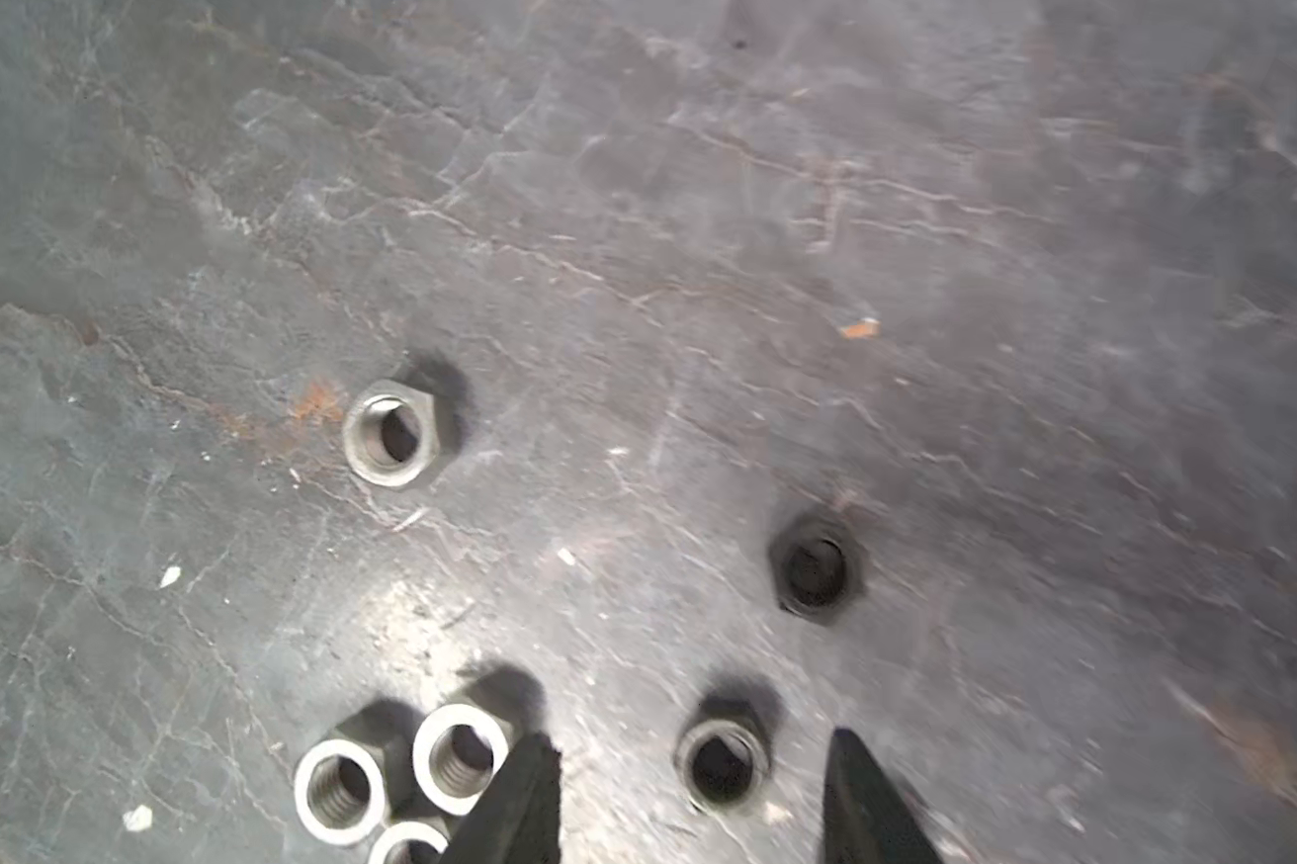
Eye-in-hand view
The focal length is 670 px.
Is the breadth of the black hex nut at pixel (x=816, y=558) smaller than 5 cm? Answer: Yes.
